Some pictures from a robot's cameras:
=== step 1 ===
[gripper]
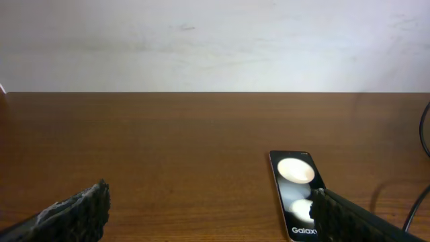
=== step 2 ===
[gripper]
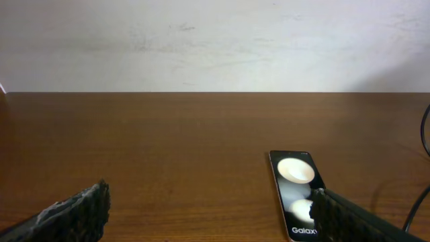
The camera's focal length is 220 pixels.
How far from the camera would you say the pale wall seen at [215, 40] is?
55.2 cm.
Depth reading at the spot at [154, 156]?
37.9 cm.
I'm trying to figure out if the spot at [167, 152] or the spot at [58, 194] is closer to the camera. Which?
The spot at [58, 194].
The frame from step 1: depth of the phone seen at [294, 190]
31.1 cm.
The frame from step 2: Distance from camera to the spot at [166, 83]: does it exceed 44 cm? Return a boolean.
True
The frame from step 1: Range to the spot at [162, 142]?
41.5 cm.
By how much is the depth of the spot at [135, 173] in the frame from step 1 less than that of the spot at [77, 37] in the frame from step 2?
19.3 cm.
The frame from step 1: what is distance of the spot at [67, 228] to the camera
6.9 cm.
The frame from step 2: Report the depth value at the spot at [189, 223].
27.0 cm.
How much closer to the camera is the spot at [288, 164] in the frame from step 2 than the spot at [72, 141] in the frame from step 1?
5.7 cm.
